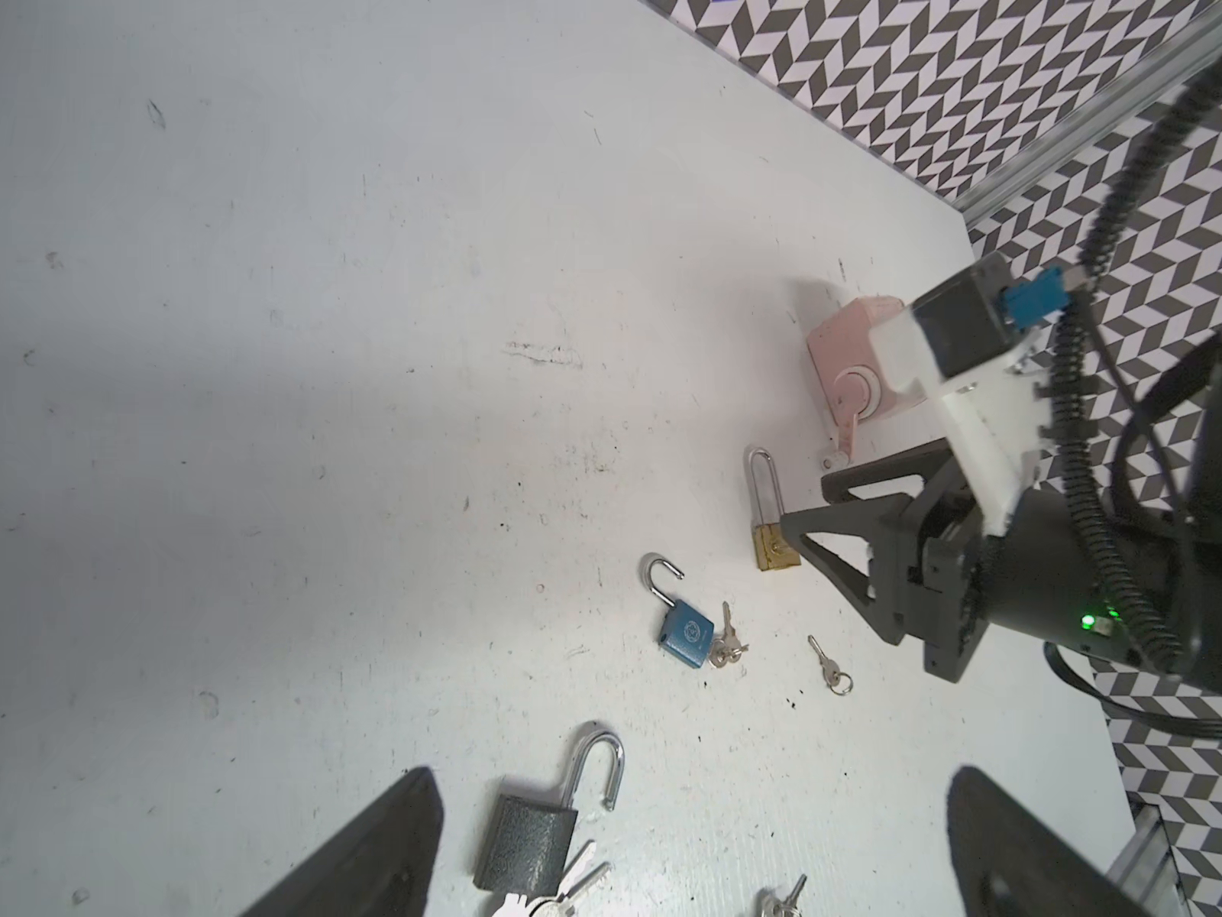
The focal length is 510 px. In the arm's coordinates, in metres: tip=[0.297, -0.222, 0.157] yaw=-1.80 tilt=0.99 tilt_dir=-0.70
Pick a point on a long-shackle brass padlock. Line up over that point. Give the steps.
Long-shackle brass padlock: at (767, 529)
Where the gripper would land: (476, 758)
Gap right in the image ≈ 0.151 m
Gap up in the image ≈ 0.112 m
Image right, in the arm's axes = (cos(yaw), sin(yaw)) = (cos(-1.80), sin(-1.80)) = (-0.227, -0.974)
Image up, in the arm's axes = (-sin(yaw), cos(yaw)) = (0.974, -0.227)
Move = gap right × image right + gap up × image up = 0.151 × (-0.227, -0.974) + 0.112 × (0.974, -0.227) = (0.075, -0.172) m
Target = tip + move = (0.297, -0.222) + (0.075, -0.172) = (0.372, -0.394) m
Length of the move = √(0.075² + (-0.172)²) = 0.188 m
Already lined up (within 0.02 m)? 0.188 ≥ 0.02, so no
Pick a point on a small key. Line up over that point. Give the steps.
Small key: at (834, 673)
Where the gripper would land: (476, 758)
Gap right in the image ≈ 0.212 m
Gap up in the image ≈ 0.038 m
Image right, in the arm's axes = (cos(yaw), sin(yaw)) = (cos(-1.80), sin(-1.80)) = (-0.227, -0.974)
Image up, in the arm's axes = (-sin(yaw), cos(yaw)) = (0.974, -0.227)
Move = gap right × image right + gap up × image up = 0.212 × (-0.227, -0.974) + 0.038 × (0.974, -0.227) = (-0.011, -0.215) m
Target = tip + move = (0.297, -0.222) + (-0.011, -0.215) = (0.286, -0.437) m
Length of the move = √((-0.011)² + (-0.215)²) = 0.215 m
Already lined up (within 0.02 m)? 0.215 ≥ 0.02, so no
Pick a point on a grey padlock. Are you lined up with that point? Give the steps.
Grey padlock: at (528, 835)
Where the gripper would land: (476, 758)
Gap right in the image ≈ 0.020 m
Gap up in the image ≈ -0.025 m
Image right, in the arm's axes = (cos(yaw), sin(yaw)) = (cos(-1.80), sin(-1.80)) = (-0.227, -0.974)
Image up, in the arm's axes = (-sin(yaw), cos(yaw)) = (0.974, -0.227)
Move = gap right × image right + gap up × image up = 0.020 × (-0.227, -0.974) + (-0.025) × (0.974, -0.227) = (-0.029, -0.014) m
Target = tip + move = (0.297, -0.222) + (-0.029, -0.014) = (0.268, -0.236) m
Length of the move = √((-0.029)² + (-0.014)²) = 0.032 m
Lined up (within 0.02 m)? 0.032 ≥ 0.02, so no
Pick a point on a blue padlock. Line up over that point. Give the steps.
Blue padlock: at (686, 635)
Where the gripper would land: (476, 758)
Gap right in the image ≈ 0.092 m
Gap up in the image ≈ 0.049 m
Image right, in the arm's axes = (cos(yaw), sin(yaw)) = (cos(-1.80), sin(-1.80)) = (-0.227, -0.974)
Image up, in the arm's axes = (-sin(yaw), cos(yaw)) = (0.974, -0.227)
Move = gap right × image right + gap up × image up = 0.092 × (-0.227, -0.974) + 0.049 × (0.974, -0.227) = (0.027, -0.101) m
Target = tip + move = (0.297, -0.222) + (0.027, -0.101) = (0.324, -0.323) m
Length of the move = √(0.027² + (-0.101)²) = 0.105 m
Already lined up (within 0.02 m)? 0.105 ≥ 0.02, so no
